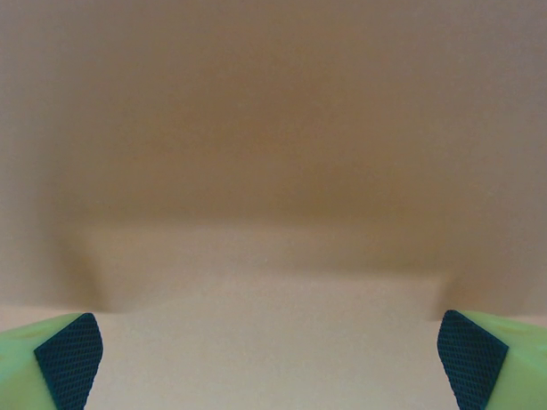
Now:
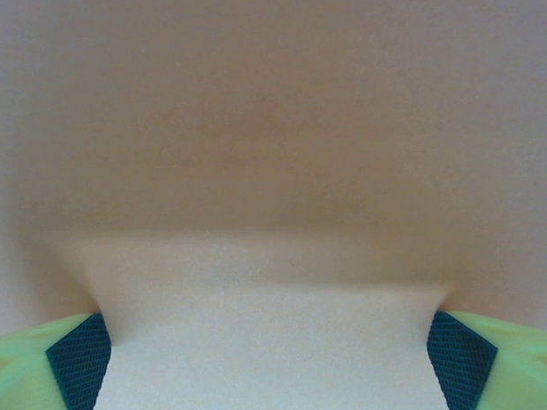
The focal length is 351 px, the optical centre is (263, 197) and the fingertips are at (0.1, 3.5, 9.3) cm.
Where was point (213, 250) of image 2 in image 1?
[224, 238]
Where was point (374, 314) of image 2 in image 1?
[373, 302]
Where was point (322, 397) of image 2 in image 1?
[328, 386]
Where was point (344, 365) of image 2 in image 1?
[347, 353]
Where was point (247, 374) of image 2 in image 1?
[256, 363]
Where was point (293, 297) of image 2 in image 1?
[298, 285]
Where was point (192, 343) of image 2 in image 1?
[205, 331]
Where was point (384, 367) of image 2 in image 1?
[384, 356]
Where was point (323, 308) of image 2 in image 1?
[326, 296]
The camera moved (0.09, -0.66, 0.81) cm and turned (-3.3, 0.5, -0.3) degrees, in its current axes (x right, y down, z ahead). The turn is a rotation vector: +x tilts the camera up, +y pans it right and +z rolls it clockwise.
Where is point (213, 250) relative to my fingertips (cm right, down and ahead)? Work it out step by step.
Same point in image 1: (224, 238)
Lens distortion: small
Corrected for the turn = (224, 238) rotated by (3.3, -0.5, 0.3) degrees = (221, 217)
Shift in y = 217 - 250 = -33 px
Pixels from centre = 217 - 197 = 20 px
Depth = (focal length · move down - pixels from centre · move ahead) / shift = (351 · (-0.66) - 20 · 0.81) / (-33) = (-231.66 - 16.2) / (-33) = -247.86 / (-33) = 7.5 cm
Right of the camera = (x - centre x) · depth / focal length = (213 - 263) · 7.5 / 351 = -1.1 cm
Down from the camera = (y - centre y) · depth / focal length = (250 - 197) · 7.5 / 351 = 1.1 cm
From the fingertips = (right, down, depth) - fingertips = (-1.1, 1.1, 7.5) - (0.1, 3.5, 9.3) = (-1.2, -2.4, -1.8) cm
Between the fingers? no
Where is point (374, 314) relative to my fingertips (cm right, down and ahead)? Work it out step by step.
Same point in image 1: (373, 302)
Lens distortion: small
Corrected for the turn = (373, 302) rotated by (3.3, -0.5, 0.3) degrees = (367, 281)
Shift in y = 281 - 314 = -33 px
Pixels from centre = 281 - 197 = 84 px
Depth = (focal length · move down - pixels from centre · move ahead) / shift = (351 · (-0.66) - 84 · 0.81) / (-33) = (-231.66 - 68.04) / (-33) = -299.7 / (-33) = 9.1 cm
Right of the camera = (x - centre x) · depth / focal length = (374 - 263) · 9.1 / 351 = 2.9 cm
Down from the camera = (y - centre y) · depth / focal length = (314 - 197) · 9.1 / 351 = 3.0 cm
From the fingertips = (right, down, depth) - fingertips = (2.9, 3.0, 9.1) - (0.1, 3.5, 9.3) = (2.8, -0.5, -0.2) cm
Between the fingers? maybe
